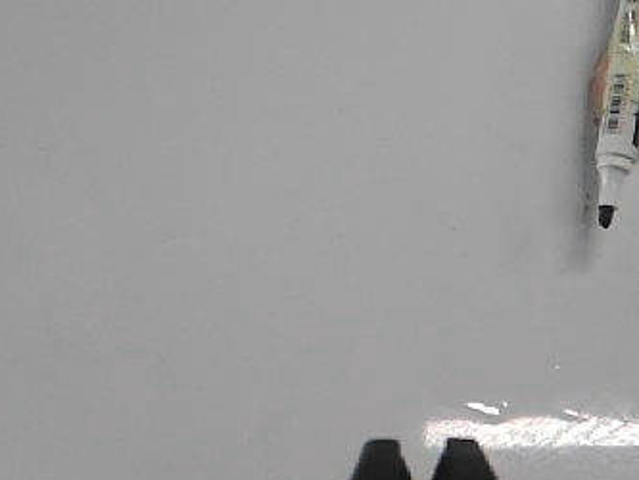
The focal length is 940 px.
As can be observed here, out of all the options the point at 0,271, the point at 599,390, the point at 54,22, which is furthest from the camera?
the point at 54,22

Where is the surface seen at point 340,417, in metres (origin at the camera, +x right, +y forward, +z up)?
(0.007, 0.328, -0.061)

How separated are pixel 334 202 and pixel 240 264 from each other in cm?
4.1

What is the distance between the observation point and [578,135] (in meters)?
0.352

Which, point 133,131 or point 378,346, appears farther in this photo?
point 133,131

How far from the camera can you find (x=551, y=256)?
0.339 m

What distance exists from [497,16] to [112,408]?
204 millimetres

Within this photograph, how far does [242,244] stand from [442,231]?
7.2 centimetres

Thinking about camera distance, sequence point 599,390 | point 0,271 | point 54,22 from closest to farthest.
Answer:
point 599,390, point 0,271, point 54,22

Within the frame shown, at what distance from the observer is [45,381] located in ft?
1.102

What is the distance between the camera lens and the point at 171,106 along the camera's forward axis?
0.362 metres

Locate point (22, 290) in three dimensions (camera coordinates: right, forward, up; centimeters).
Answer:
(-10.3, 34.5, -1.8)

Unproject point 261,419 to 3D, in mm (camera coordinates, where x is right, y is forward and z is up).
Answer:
(-19, 329, -61)

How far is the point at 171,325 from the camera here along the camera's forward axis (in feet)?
1.112

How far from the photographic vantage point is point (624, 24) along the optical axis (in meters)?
0.346

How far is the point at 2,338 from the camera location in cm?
34.1

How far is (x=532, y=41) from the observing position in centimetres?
36.4

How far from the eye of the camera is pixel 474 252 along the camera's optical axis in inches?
13.42

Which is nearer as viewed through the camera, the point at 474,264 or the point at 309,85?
the point at 474,264

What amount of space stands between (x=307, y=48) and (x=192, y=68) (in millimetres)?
44

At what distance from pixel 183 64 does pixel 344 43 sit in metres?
0.062

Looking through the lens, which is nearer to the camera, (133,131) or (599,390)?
(599,390)

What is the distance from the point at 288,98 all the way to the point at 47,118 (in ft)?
0.290
